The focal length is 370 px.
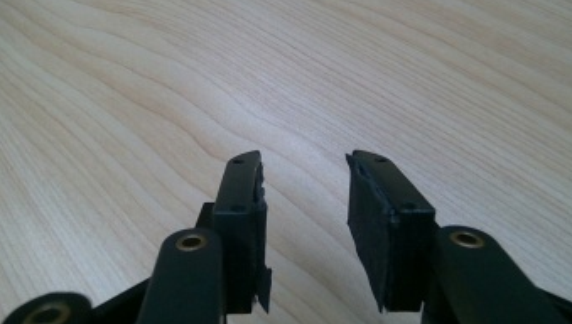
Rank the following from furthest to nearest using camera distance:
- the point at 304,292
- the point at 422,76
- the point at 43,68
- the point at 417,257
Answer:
1. the point at 43,68
2. the point at 422,76
3. the point at 304,292
4. the point at 417,257

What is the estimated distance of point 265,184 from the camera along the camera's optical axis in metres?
0.155

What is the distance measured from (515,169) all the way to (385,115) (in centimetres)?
5.6

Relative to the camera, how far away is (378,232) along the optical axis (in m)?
0.078

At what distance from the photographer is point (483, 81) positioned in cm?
17.0

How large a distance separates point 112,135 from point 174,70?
0.046 meters

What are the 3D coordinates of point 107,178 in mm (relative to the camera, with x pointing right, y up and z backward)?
(-80, -7, -161)

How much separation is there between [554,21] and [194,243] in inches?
8.09

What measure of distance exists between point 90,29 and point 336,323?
20.3cm

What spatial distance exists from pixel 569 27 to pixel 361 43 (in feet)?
0.324

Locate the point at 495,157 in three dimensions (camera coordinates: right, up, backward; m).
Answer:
(0.086, 0.002, -0.153)

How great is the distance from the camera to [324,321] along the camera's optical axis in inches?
5.10

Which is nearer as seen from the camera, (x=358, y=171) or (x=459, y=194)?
(x=358, y=171)

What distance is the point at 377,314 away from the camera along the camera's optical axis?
13.0 cm

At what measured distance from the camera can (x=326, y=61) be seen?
0.183m

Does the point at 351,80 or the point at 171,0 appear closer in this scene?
the point at 351,80

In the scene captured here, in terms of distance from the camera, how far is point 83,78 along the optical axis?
189 millimetres

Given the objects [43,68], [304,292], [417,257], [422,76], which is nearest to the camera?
[417,257]

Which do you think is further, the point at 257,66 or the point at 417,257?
the point at 257,66

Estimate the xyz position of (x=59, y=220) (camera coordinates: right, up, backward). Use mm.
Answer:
(-96, -25, -153)

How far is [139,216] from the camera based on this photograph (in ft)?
0.497

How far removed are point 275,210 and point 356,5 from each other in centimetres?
12.3

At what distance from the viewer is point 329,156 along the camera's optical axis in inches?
6.26
